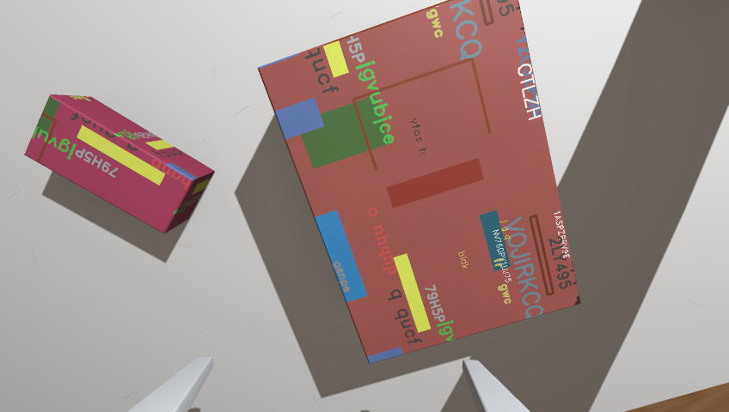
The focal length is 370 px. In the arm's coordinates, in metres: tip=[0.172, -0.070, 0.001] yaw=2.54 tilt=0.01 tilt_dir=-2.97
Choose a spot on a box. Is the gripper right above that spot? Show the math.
Box: at (428, 174)
Spot straight below the gripper: (347, 265)
Gap right in the image ≈ 0.037 m
Gap up in the image ≈ 0.074 m
Image right, in the arm's axes = (cos(yaw), sin(yaw)) = (cos(2.54), sin(2.54)) = (-0.824, 0.566)
Image up, in the arm's axes = (-sin(yaw), cos(yaw)) = (-0.566, -0.824)
Move = gap right × image right + gap up × image up = 0.037 × (-0.824, 0.566) + 0.074 × (-0.566, -0.824) = (-0.072, -0.040) m
Target = tip + move = (0.172, -0.070) + (-0.072, -0.040) = (0.100, -0.110) m
Length of the move = √((-0.072)² + (-0.040)²) = 0.082 m
Lined up (within 0.02 m)? 0.082 ≥ 0.02, so no
